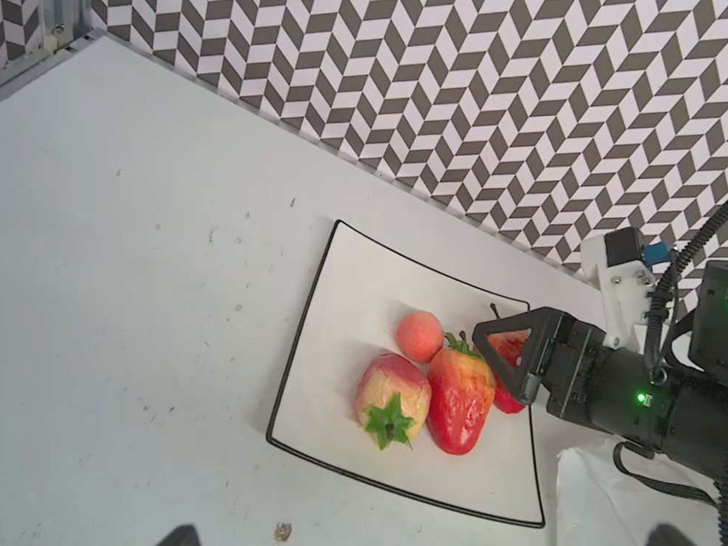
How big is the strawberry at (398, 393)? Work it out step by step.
Real span ≈ 5.9 cm
Opposite edges: (365, 427), (421, 371)
Span in the image = √((421 - 365)² + (427 - 371)²) = 79 px
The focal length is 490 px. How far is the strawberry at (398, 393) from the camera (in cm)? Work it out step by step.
Depth = focal length × real span / span in the image = 490 × 5.9 / 79 = 36.6 cm
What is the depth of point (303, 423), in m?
0.366
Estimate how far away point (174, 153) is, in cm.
47.8
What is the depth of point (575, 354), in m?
0.343
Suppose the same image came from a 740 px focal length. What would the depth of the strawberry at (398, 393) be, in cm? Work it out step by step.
Depth = focal length × real span / span in the image = 740 × 5.9 / 79 = 55.3 cm
